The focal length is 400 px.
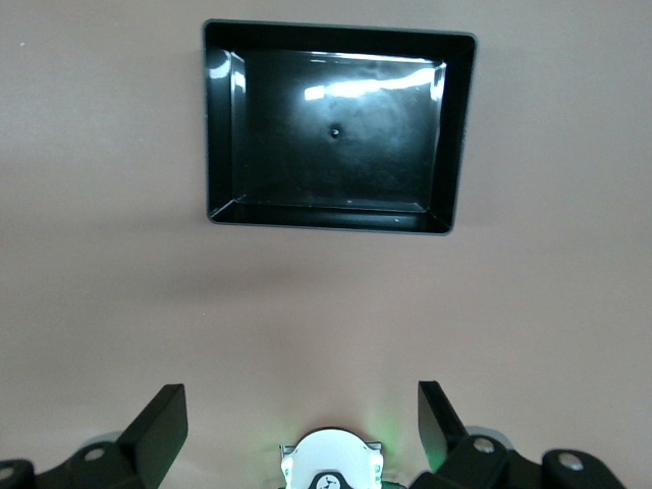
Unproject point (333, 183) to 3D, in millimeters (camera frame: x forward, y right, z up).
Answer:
(594, 8, 94)

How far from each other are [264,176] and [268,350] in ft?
0.974

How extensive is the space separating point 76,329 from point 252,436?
14.38 inches

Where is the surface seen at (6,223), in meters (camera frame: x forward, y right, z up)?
(0.625, -0.515, 0.036)

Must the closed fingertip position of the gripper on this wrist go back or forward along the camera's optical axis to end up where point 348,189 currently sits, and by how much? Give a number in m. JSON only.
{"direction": "forward", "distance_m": 0.432}

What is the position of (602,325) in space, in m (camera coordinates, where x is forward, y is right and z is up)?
(0.646, 0.453, -0.131)

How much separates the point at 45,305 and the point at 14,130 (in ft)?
0.935

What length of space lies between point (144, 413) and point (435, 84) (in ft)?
1.800

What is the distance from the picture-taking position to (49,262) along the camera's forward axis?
0.642m

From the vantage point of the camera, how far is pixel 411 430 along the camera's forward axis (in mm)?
716

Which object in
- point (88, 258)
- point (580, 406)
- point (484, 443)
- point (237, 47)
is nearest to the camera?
point (484, 443)

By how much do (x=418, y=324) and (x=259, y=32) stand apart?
49.0 centimetres

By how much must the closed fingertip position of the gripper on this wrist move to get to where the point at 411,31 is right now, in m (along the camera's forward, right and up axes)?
(0.285, 0.105, 0.307)

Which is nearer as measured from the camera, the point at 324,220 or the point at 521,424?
the point at 324,220

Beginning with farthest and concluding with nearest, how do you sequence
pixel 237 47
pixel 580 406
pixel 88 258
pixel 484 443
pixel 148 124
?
pixel 580 406 → pixel 88 258 → pixel 148 124 → pixel 237 47 → pixel 484 443

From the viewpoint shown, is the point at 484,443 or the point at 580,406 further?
the point at 580,406

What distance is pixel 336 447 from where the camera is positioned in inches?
27.19

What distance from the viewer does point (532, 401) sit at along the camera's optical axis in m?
0.691

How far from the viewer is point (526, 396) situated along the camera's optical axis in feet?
2.260

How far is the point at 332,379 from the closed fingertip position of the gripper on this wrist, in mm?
555

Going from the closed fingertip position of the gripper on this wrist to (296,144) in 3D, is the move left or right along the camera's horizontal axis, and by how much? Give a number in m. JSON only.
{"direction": "left", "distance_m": 0.036}

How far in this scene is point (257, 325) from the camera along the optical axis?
2.182 feet

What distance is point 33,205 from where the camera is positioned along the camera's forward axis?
2.019ft

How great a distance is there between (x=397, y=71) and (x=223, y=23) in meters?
0.237

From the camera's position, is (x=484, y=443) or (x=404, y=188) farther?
(x=404, y=188)

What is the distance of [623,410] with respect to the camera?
69.0 centimetres

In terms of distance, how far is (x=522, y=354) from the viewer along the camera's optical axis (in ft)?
2.182
